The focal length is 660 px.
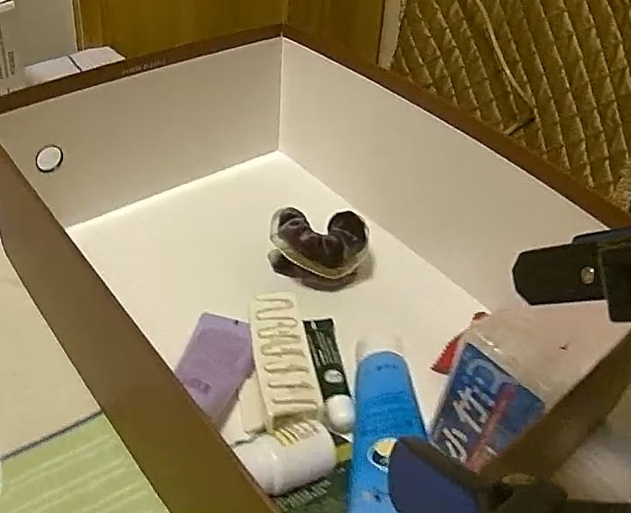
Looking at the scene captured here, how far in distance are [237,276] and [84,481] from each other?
0.177 metres

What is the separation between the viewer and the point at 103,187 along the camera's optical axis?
1.507 ft

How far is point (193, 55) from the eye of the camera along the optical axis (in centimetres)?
45.3

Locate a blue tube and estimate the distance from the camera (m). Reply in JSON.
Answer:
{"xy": [375, 437], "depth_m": 0.302}

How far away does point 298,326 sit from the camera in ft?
1.140

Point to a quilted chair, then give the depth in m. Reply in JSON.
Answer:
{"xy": [548, 37], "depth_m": 0.746}

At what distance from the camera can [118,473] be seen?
1.042ft

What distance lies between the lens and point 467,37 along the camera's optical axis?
0.831 metres

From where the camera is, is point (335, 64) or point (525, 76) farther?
point (525, 76)

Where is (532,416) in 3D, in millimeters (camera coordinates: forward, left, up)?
(280, -99, -69)

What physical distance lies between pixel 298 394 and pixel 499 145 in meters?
0.191

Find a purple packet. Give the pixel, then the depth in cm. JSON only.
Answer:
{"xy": [211, 363], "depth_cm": 35.1}

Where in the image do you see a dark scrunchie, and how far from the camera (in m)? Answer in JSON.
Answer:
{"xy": [320, 242], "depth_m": 0.418}

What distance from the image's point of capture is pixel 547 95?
2.525ft

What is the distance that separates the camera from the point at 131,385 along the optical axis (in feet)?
0.869

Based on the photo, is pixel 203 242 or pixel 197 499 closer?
pixel 197 499

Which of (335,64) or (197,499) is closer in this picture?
(197,499)

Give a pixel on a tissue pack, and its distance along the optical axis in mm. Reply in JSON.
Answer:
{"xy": [491, 405], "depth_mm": 298}

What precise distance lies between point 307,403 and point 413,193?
7.91 inches

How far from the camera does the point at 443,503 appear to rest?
117mm

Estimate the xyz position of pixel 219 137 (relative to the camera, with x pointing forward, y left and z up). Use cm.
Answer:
(50.8, 7.3, 9.3)

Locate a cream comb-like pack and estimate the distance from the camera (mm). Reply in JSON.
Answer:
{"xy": [282, 370], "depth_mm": 322}

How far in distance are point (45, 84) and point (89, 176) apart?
7.9 centimetres
